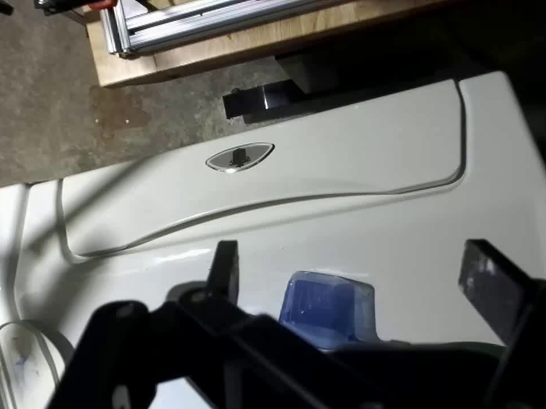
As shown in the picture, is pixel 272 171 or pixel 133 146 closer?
pixel 272 171

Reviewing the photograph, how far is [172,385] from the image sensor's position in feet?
1.78

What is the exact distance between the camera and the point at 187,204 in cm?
54.1

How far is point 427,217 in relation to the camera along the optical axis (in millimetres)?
454

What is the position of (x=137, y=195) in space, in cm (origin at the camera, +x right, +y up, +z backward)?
(-18.7, 1.2, -57.5)

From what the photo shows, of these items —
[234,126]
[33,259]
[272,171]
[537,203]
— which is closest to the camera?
[537,203]

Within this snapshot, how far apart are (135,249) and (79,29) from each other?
1.33 m

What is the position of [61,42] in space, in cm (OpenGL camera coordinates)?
(-79.0, 60.6, -156.3)

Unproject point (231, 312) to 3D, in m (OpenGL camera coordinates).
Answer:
(-0.011, -0.028, -0.109)

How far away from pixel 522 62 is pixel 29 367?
128.4cm

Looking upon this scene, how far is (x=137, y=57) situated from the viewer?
22.03 inches

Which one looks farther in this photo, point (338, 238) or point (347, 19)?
point (347, 19)

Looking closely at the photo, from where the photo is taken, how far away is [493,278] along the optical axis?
0.14m

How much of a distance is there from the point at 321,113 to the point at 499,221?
0.24m

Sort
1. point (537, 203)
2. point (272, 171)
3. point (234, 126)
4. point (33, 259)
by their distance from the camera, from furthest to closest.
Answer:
point (234, 126) > point (33, 259) > point (272, 171) > point (537, 203)

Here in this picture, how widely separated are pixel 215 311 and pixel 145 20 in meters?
0.53

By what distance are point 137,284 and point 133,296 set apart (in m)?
0.02

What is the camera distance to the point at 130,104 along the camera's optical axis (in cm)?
152.0

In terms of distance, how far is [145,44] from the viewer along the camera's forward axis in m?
0.54

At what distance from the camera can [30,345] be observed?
1.879ft

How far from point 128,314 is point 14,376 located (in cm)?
63.3

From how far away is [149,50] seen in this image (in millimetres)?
553
